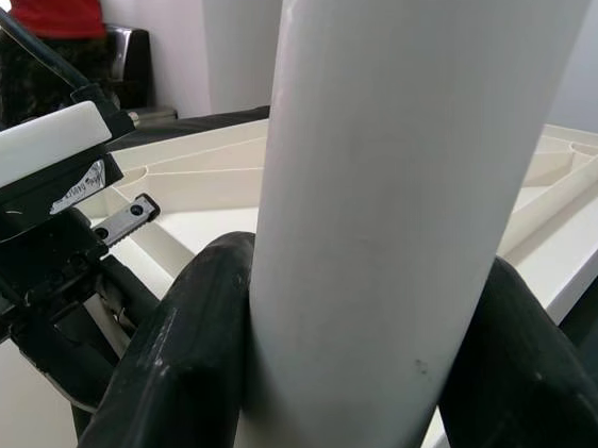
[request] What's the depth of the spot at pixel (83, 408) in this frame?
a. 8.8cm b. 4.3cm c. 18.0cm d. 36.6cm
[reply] c
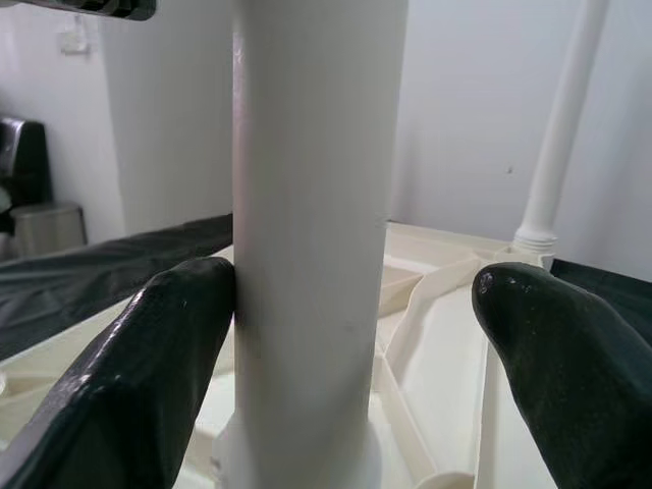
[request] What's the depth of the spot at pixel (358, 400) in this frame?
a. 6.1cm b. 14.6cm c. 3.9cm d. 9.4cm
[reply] d
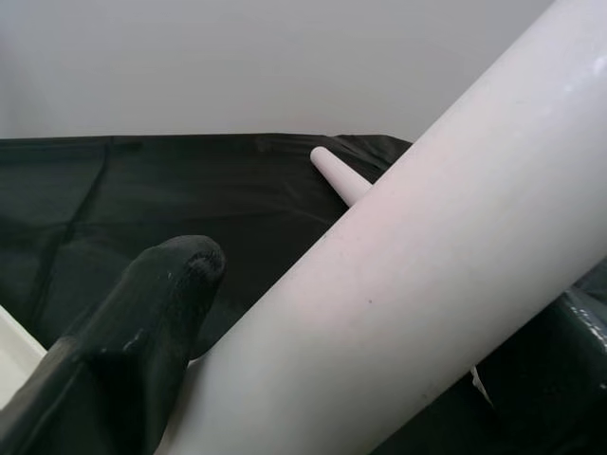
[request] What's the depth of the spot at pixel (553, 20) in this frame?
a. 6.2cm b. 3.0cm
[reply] a
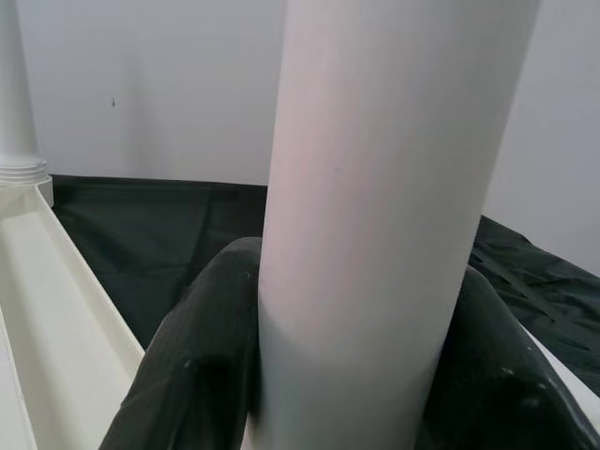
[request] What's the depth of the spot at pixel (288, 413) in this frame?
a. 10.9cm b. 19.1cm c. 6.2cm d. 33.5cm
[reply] c
